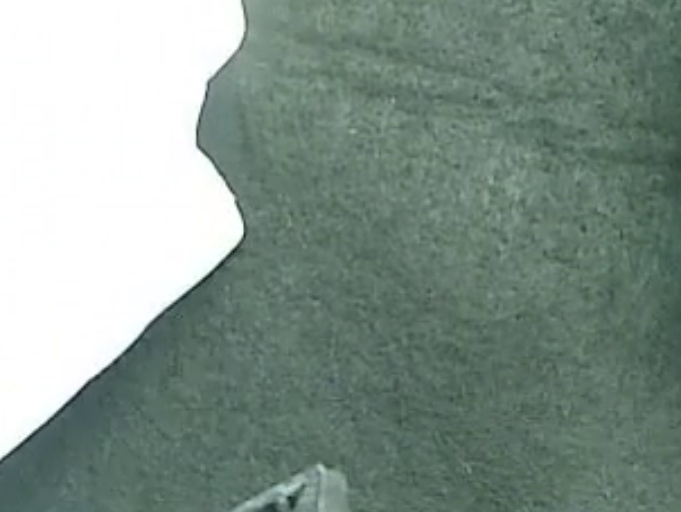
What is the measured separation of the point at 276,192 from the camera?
0.225 m

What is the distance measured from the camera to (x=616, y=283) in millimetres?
225

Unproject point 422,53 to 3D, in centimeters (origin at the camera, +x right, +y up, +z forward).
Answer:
(1.8, 4.5, 23.2)

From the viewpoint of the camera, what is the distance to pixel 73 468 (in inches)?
8.39

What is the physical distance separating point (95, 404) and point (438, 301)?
0.076m

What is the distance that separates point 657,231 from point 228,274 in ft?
0.313

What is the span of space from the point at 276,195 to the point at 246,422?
0.163 feet

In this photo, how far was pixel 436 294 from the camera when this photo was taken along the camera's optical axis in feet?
0.731

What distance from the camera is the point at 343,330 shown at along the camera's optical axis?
221 mm

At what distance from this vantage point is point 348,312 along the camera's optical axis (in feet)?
0.726

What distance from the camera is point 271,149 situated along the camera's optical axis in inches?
8.93

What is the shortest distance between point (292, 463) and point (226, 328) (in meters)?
0.032

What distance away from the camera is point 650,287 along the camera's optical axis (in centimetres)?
22.5

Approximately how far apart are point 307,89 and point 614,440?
10.2 centimetres

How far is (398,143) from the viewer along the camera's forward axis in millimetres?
228

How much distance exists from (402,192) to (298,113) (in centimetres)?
2.9

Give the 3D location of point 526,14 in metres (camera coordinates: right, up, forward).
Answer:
(0.042, 0.054, 0.235)

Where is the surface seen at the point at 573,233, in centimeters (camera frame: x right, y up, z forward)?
(5.2, 0.5, 22.7)
